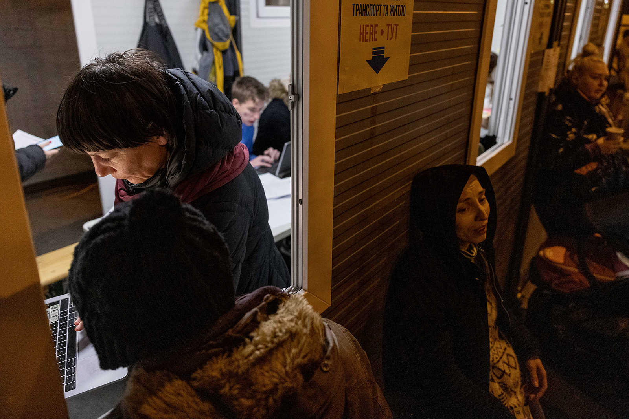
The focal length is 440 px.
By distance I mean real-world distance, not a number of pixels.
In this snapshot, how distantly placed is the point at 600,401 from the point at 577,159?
1713 mm

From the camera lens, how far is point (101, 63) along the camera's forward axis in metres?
1.10

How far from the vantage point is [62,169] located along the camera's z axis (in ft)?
11.1

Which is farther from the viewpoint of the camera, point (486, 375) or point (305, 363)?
point (486, 375)

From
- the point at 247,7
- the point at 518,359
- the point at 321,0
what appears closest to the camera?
the point at 321,0

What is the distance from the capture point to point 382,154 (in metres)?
1.84

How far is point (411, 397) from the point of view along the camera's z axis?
5.73 ft

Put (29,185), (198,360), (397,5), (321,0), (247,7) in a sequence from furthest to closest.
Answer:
(247,7)
(29,185)
(397,5)
(321,0)
(198,360)

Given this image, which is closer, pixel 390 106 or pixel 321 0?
pixel 321 0

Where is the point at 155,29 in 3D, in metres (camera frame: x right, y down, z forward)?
(-1.52, -1.73, 4.20)

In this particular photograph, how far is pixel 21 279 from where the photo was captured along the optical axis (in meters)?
0.80

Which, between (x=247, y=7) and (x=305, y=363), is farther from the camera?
(x=247, y=7)

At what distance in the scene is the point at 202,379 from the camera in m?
0.76

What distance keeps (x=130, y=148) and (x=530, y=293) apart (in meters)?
2.91

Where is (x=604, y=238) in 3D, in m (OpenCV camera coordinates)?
(1.96, 0.19, 2.97)

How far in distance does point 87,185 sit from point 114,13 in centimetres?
158

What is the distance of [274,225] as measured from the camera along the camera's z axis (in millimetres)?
2678

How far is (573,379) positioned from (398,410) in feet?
4.59

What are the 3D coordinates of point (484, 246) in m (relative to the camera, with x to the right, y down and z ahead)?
(0.81, 0.18, 2.08)

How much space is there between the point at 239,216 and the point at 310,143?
34cm

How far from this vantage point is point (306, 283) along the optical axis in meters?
1.58

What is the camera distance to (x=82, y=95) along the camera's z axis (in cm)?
104

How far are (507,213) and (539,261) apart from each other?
769 mm
